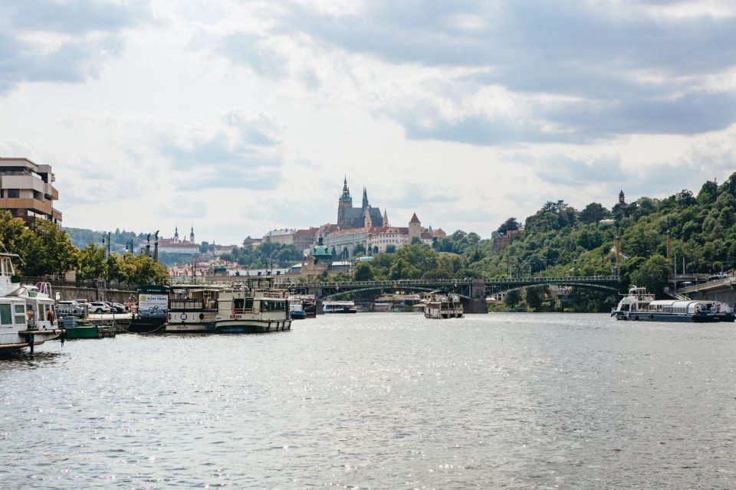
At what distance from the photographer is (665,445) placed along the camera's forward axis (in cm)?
3969

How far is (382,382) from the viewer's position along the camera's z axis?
6241cm

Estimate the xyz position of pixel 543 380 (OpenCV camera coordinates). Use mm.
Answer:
(10829, 8412, 63000)

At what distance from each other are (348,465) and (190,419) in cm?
1225

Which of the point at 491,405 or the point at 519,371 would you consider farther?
the point at 519,371

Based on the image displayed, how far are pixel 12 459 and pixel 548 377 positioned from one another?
37.3 meters

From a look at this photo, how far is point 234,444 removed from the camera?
39875mm

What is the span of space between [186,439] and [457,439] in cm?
1086

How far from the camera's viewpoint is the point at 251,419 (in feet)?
152

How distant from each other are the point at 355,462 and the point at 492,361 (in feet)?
141

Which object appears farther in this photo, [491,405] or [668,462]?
[491,405]

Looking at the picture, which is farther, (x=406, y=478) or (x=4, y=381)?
(x=4, y=381)

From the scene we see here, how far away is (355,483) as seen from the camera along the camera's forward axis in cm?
3341

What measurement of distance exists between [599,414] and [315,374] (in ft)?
81.5

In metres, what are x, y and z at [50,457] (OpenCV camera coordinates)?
(-11.59, 7.78, 37.25)

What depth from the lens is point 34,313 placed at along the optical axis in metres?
73.9

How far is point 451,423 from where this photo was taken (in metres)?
45.2

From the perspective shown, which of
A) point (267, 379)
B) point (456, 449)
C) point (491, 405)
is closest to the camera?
point (456, 449)

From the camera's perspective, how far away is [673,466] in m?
35.9

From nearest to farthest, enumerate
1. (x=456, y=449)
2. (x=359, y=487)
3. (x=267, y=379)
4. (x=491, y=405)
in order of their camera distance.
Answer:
(x=359, y=487)
(x=456, y=449)
(x=491, y=405)
(x=267, y=379)

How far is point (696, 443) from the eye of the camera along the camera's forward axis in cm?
3994

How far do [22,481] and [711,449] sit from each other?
24952 mm

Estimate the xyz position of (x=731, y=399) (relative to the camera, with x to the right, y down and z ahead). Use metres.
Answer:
(18.91, 8.03, 52.97)
